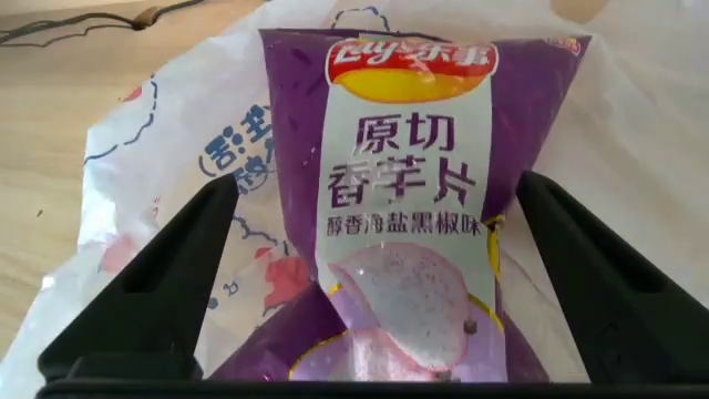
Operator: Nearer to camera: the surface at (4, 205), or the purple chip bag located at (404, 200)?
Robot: the purple chip bag located at (404, 200)
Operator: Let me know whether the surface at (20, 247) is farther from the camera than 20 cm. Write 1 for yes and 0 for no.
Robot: 1
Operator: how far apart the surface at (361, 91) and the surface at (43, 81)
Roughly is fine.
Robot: about 52 cm
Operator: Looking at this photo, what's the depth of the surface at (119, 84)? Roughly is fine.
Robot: about 40 cm
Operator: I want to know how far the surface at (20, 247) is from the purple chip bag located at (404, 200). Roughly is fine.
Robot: about 36 cm
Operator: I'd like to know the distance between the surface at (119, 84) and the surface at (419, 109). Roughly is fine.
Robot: about 41 cm
